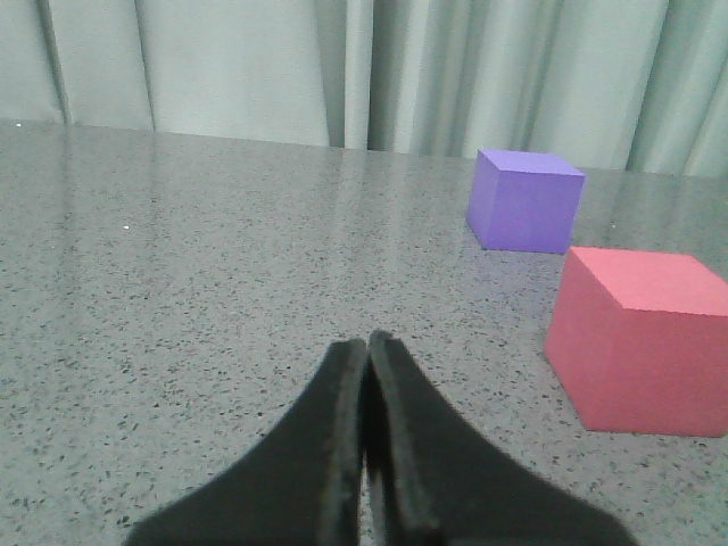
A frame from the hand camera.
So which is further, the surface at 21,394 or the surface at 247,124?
The surface at 247,124.
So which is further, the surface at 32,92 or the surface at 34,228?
The surface at 32,92.
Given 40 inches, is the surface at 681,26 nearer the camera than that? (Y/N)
Y.
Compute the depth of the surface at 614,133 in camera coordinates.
About 25.4 inches.
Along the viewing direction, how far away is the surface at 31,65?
About 23.3 inches.
